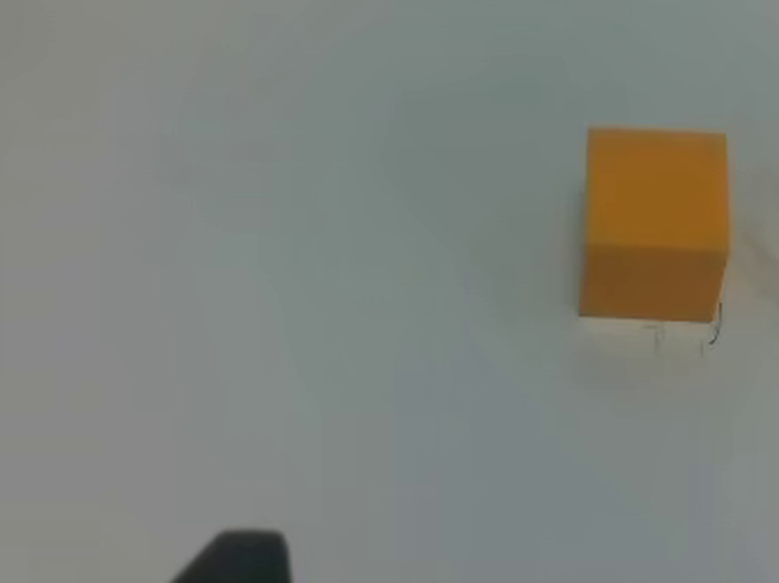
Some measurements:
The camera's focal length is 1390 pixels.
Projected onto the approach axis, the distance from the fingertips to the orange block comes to 23.2 cm.
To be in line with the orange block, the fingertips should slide 2.5 cm right.
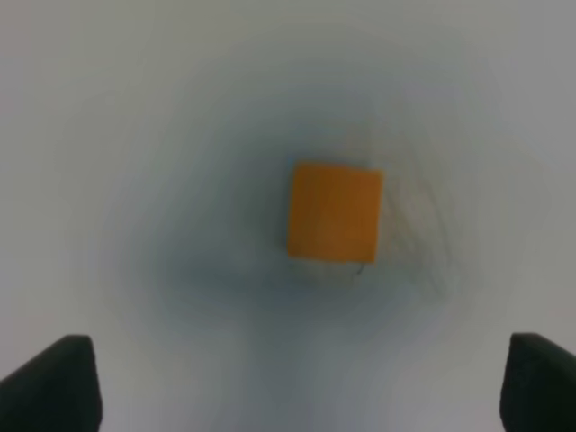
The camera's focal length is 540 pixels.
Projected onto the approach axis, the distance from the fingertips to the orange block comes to 11.4 cm.
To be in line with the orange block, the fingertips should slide 1.5 cm right.
